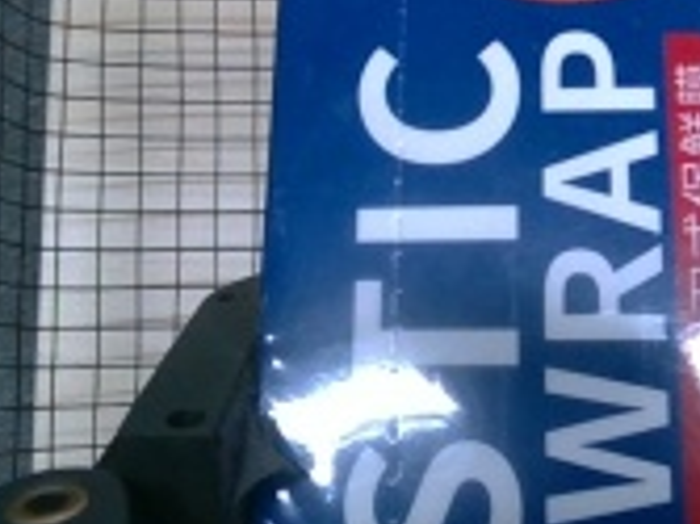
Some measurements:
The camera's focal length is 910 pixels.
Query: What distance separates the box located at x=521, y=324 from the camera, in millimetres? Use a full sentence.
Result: The box located at x=521, y=324 has a depth from the camera of 79 mm.
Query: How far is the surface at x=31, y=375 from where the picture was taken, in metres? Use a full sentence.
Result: The estimated depth of the surface at x=31, y=375 from the camera is 0.329 m.
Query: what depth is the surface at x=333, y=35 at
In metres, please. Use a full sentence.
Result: The depth of the surface at x=333, y=35 is 0.087 m.
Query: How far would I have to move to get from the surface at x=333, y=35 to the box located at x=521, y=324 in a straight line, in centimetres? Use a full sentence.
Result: A straight line from the surface at x=333, y=35 to the box located at x=521, y=324 would be 3.3 cm long.
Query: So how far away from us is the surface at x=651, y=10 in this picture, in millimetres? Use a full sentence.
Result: Along the camera's viewing axis, the surface at x=651, y=10 is 84 mm out.
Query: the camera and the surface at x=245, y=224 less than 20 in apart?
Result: yep
